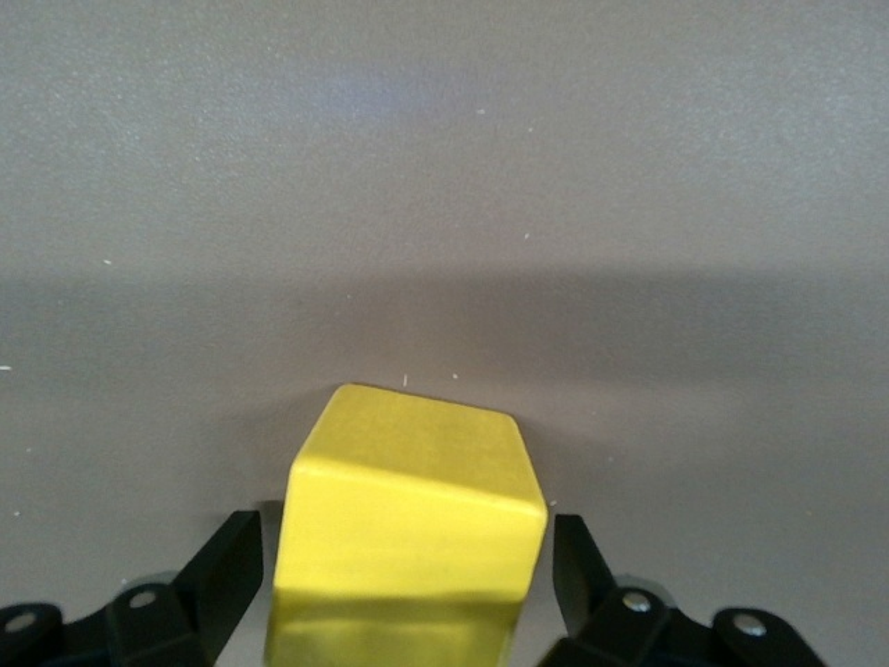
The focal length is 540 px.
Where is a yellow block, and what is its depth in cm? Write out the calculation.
Pixel: (411, 531)
Edge pixels: (284, 521), (535, 558)
Size in the image = √((535 - 284)² + (558 - 521)²) = 254 px
Real size ≈ 4.8 cm
Depth = focal length · real size / size in the image = 540 · 4.8 / 254 = 10.2 cm
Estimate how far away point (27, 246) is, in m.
0.134
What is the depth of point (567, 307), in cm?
14.1
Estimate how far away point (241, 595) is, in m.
0.136
